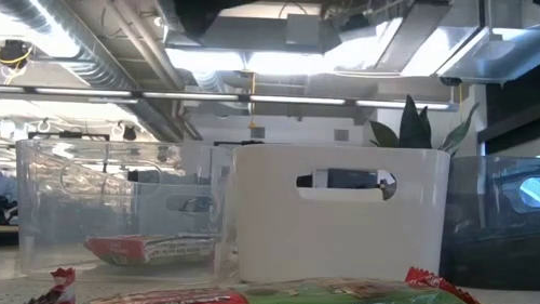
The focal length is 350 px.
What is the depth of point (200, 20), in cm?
37.1
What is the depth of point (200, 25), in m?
0.368
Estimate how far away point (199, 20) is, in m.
0.371
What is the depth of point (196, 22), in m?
0.354
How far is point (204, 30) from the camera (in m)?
0.369
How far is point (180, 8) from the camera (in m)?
0.338
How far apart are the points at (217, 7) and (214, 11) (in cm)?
0.6
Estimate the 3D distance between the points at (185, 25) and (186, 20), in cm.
1.3
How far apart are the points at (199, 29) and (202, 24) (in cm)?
1.1
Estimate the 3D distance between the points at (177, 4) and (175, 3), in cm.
0.3
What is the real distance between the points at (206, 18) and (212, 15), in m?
0.007
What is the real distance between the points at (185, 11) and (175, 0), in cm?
1.5
